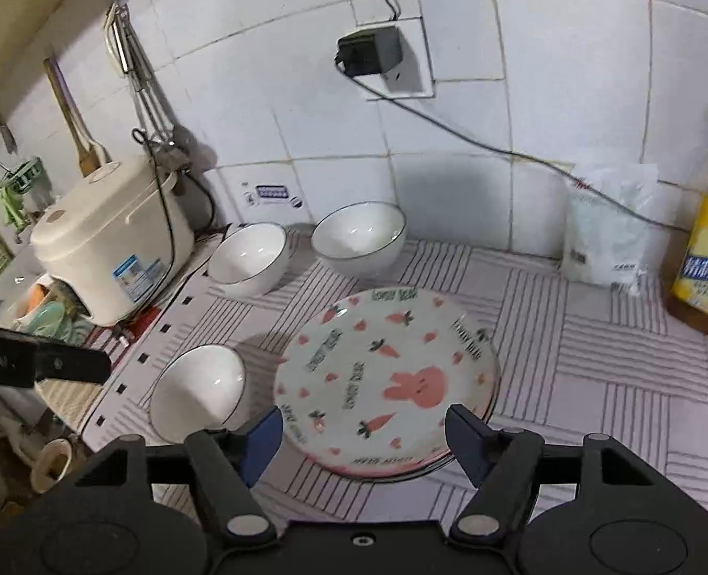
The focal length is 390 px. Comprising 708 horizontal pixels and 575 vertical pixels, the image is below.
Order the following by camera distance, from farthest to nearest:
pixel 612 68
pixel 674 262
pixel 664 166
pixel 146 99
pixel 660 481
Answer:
pixel 146 99 → pixel 674 262 → pixel 664 166 → pixel 612 68 → pixel 660 481

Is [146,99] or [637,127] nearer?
[637,127]

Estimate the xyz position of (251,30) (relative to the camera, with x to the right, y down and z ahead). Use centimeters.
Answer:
(-13.0, -33.2, 40.7)

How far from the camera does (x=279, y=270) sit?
50.6cm

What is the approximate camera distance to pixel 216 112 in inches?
20.88

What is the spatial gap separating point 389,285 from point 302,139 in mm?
235

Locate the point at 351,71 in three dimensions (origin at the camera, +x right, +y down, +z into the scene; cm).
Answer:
(-0.3, -20.9, 33.4)

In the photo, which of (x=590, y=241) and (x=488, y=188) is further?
(x=488, y=188)

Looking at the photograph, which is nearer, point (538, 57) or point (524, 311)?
point (538, 57)

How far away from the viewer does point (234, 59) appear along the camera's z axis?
1.477 ft

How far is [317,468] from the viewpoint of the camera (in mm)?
332

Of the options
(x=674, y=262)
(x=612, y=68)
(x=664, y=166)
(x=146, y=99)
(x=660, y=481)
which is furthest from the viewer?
(x=146, y=99)

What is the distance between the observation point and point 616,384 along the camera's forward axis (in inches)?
12.10

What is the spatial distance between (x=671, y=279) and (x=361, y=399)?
0.414m

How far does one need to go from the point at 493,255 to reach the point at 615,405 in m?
0.248

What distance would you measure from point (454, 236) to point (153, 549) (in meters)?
0.515

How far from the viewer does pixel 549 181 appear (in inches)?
15.68

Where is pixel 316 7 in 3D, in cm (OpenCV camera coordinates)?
(-4.4, -32.3, 36.0)

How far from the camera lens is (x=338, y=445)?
32.4cm

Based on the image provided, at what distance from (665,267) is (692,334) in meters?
0.096

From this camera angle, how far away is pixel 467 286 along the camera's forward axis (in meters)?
0.453

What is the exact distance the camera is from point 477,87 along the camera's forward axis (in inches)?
14.30

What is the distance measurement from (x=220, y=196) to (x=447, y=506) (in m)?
0.610
